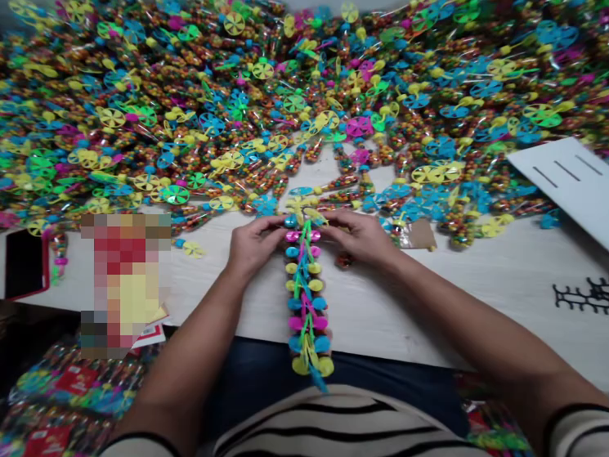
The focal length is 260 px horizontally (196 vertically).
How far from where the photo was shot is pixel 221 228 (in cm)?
44.6

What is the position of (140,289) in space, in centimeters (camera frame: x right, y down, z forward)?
(-32.2, 15.7, 49.1)

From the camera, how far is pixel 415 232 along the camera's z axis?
441mm

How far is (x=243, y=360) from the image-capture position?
1.363 ft

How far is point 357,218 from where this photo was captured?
34.9 centimetres

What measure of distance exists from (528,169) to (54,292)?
0.83m

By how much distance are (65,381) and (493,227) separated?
1021mm

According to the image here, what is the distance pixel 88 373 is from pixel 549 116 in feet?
3.84

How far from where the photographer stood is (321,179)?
1.516 ft

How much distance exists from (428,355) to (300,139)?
19.42 inches

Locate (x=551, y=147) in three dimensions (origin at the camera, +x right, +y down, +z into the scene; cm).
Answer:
(39.4, -17.6, 45.0)

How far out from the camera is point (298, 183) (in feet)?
1.51

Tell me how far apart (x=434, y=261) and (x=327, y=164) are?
27.4cm

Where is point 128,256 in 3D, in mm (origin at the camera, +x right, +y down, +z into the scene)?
(-344, 71, 481)

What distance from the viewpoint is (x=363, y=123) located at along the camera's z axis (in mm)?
461

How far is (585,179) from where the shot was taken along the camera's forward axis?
432mm

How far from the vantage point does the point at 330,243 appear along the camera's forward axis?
424mm

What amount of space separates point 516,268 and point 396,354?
244 mm
